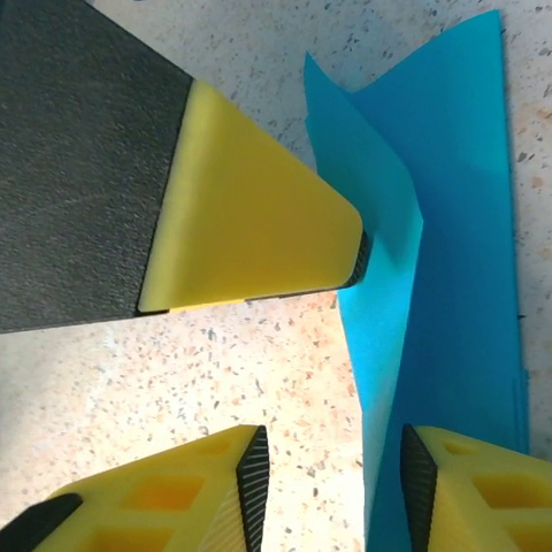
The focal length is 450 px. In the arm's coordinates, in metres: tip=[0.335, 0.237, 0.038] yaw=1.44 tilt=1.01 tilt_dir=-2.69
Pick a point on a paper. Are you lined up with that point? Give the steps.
Paper: at (437, 106)
Spot straight below the gripper: (414, 444)
Gap right in the picture ≈ 0.018 m
Gap up in the picture ≈ 0.092 m
Picture right, in the arm's axes = (cos(yaw), sin(yaw)) = (cos(1.44), sin(1.44)) = (0.130, 0.991)
Picture up, in the arm's axes = (-sin(yaw), cos(yaw)) = (-0.991, 0.130)
Move = gap right * picture right + gap up * picture up = 0.018 * (0.130, 0.991) + 0.092 * (-0.991, 0.130) = (-0.089, 0.030) m
Goal = tip + move = (0.335, 0.237) + (-0.089, 0.030) = (0.246, 0.267) m
Distance to move = sqrt((-0.089)^2 + 0.030^2) = 0.094 m
Lined up (within 0.02 m)? 0.094 >= 0.02, so no
